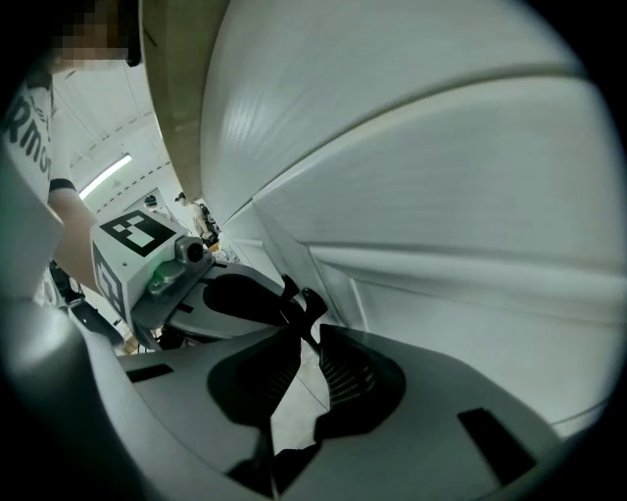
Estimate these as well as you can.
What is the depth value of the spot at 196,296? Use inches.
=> 4
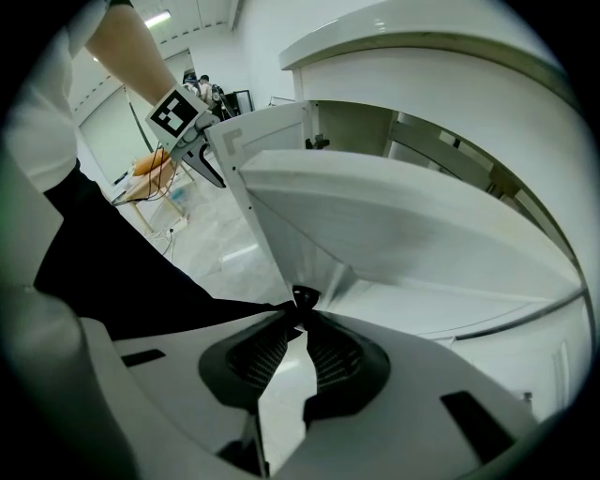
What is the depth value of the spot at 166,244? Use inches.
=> 42
